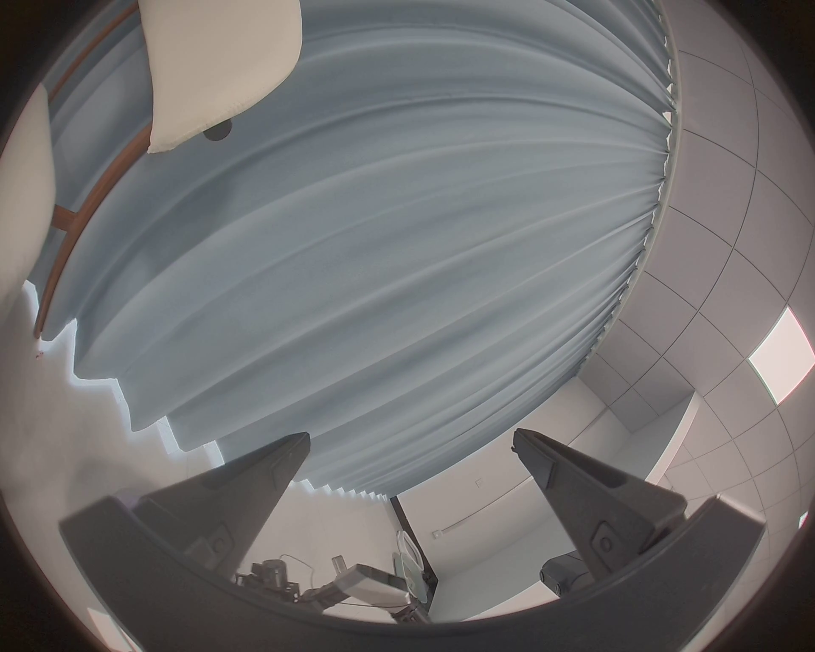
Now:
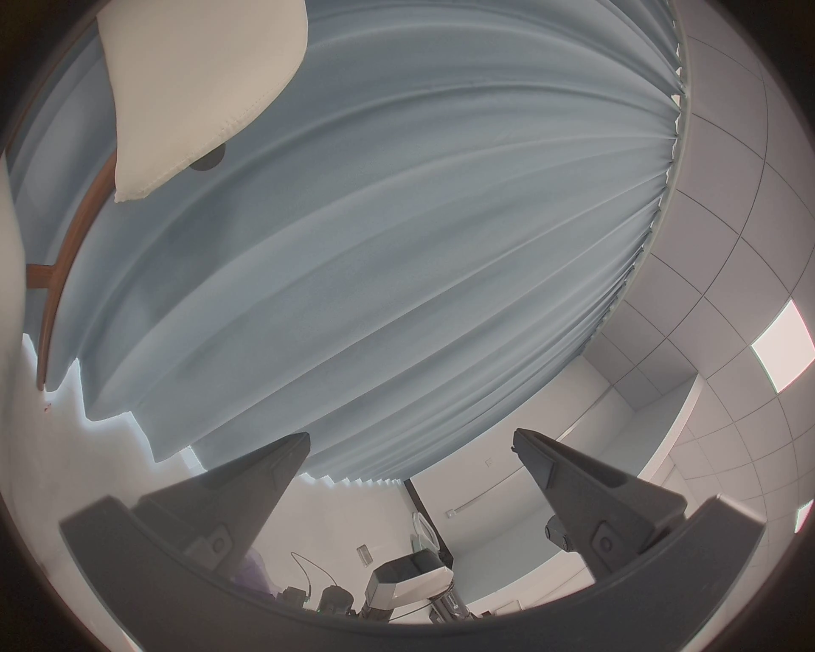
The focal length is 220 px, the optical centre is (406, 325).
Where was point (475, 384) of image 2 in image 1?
[460, 392]
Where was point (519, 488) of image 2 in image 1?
[509, 509]
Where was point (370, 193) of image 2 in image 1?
[346, 179]
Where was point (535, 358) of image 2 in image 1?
[526, 371]
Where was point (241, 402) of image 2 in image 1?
[218, 370]
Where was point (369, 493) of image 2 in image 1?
[352, 505]
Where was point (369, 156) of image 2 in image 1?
[349, 150]
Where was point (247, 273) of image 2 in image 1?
[237, 241]
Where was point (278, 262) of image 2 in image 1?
[265, 236]
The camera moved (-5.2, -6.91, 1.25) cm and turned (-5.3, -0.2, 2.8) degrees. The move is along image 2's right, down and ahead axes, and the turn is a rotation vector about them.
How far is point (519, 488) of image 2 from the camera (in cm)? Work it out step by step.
In image 1: (509, 509)
Lens distortion: too large to triangulate
Depth ≈ 186.7 cm
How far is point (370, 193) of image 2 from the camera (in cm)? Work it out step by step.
In image 1: (346, 179)
Lens distortion: too large to triangulate
Depth ≈ 23.9 cm
